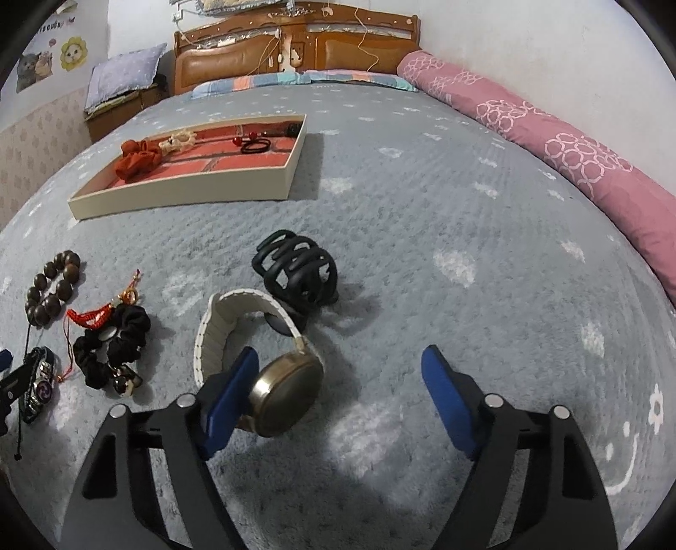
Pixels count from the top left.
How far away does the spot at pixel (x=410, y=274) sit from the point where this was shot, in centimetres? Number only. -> 17.6
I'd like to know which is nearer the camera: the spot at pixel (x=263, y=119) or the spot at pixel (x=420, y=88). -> spot at pixel (x=263, y=119)
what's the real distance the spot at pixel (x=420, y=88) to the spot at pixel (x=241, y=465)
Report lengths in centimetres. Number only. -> 166.1
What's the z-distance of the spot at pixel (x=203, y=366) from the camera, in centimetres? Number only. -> 11.1
